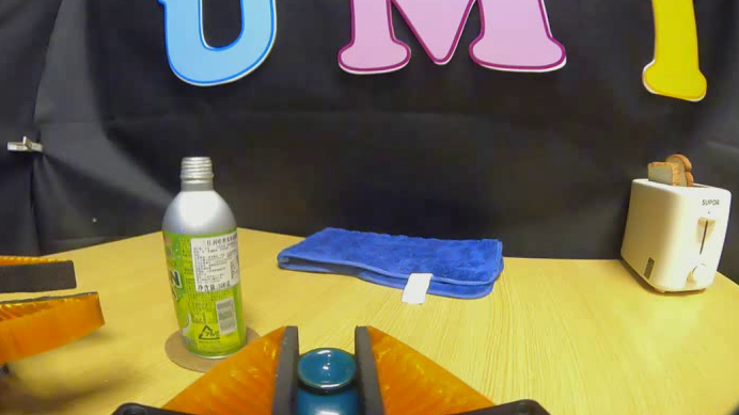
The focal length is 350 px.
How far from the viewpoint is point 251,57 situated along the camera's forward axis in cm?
61.5

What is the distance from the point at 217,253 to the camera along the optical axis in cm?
27.2

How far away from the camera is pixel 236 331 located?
302mm

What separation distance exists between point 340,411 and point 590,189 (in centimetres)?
60.5

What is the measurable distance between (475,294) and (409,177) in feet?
0.90

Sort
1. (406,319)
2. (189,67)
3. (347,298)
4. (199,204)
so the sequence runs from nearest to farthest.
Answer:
1. (199,204)
2. (406,319)
3. (347,298)
4. (189,67)

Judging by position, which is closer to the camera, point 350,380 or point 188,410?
point 188,410

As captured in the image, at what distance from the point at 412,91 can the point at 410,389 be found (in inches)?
22.11

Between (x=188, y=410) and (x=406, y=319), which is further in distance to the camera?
(x=406, y=319)

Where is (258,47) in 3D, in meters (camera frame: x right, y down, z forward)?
(-0.218, -0.369, 0.603)

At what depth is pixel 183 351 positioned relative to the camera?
0.946 feet

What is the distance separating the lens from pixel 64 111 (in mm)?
673

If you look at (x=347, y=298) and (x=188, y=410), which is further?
(x=347, y=298)

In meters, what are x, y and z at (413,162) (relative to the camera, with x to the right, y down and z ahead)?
(0.082, -0.092, 0.620)

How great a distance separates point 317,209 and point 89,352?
0.54 metres

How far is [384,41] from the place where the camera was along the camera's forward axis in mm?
543

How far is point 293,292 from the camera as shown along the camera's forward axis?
48.4 centimetres

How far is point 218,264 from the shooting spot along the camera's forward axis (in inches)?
10.77

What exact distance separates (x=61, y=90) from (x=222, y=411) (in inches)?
44.59

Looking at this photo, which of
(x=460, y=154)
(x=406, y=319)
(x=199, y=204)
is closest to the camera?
(x=199, y=204)

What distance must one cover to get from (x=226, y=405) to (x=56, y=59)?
119.5 centimetres

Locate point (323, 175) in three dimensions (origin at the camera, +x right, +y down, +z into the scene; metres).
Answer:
(-0.093, -0.073, 0.685)

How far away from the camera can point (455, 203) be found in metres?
0.62
